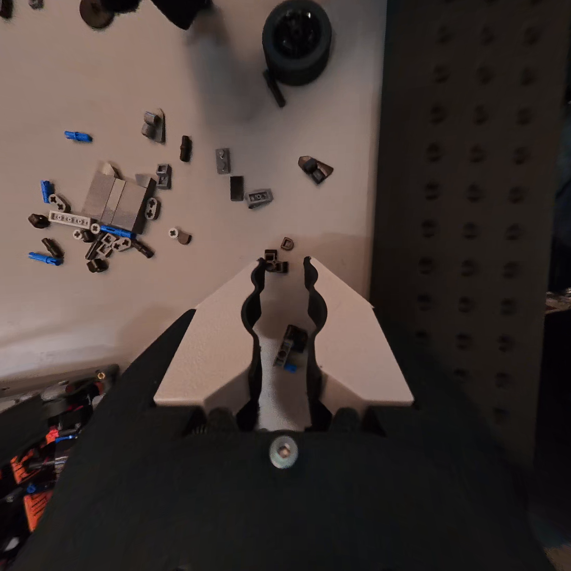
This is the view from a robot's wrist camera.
Point 11,232 and the desk @ 92,77: distance (m)? Roughly is fine. Digits only.
Answer: 0.13
How far does the camera sit from point 249,248 (m)? Roughly is fine. Digits only.
Answer: 0.17
Work out how far point 536,259 is from the camera's viewpoint. Give it in m. Roughly is fine. Digits only.
Answer: 0.14
Relative to the camera, is point 11,232 nearer than point 531,439?
Answer: No
Is it point 477,356 or the desk @ 92,77 that's closer to the camera?
Answer: point 477,356
Quick one: point 337,284 nearer the lens than point 190,195?
Answer: Yes
